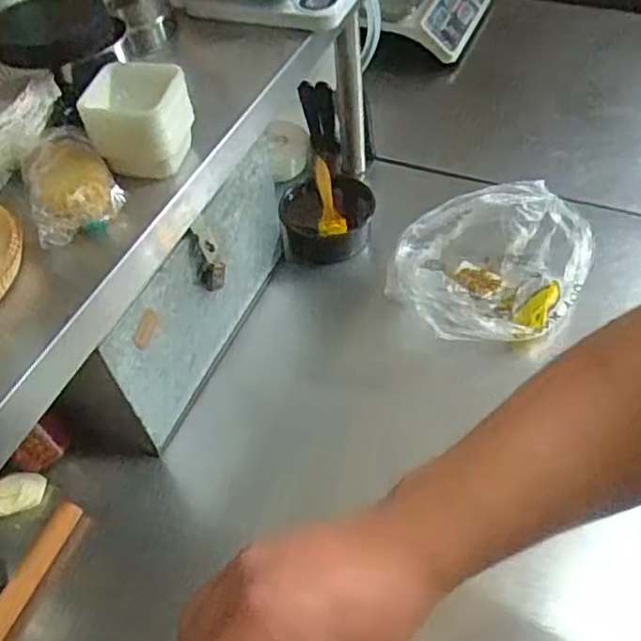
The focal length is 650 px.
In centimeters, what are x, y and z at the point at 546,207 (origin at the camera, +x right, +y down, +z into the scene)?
(29.8, -14.9, 85.3)

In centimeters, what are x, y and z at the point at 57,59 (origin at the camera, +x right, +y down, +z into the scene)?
(-25.2, -25.0, 62.0)

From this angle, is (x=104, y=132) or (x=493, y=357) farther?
(x=493, y=357)

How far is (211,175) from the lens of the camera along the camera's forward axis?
0.603 metres

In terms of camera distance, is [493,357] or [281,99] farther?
[281,99]

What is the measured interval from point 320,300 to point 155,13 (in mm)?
413

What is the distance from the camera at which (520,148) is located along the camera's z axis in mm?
1101

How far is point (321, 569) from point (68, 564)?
0.507 m

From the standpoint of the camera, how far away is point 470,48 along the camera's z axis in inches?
48.75

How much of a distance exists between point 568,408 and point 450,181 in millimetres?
748

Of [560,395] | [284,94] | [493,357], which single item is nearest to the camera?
[560,395]

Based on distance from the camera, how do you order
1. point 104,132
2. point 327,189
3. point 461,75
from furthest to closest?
point 461,75, point 327,189, point 104,132

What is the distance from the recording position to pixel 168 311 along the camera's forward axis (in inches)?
27.51

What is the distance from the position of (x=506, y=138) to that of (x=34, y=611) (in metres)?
0.970

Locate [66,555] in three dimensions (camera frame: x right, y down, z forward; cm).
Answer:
(-27.6, 25.6, 70.2)

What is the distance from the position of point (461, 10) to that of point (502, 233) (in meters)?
0.601

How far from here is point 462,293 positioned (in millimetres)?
801

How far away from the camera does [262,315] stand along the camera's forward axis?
0.879 m

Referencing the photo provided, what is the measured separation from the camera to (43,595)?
68.8 centimetres

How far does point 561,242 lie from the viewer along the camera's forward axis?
0.868m

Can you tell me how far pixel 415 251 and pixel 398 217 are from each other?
330mm

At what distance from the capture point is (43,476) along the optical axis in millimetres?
745

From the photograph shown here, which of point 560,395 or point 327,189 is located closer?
point 560,395
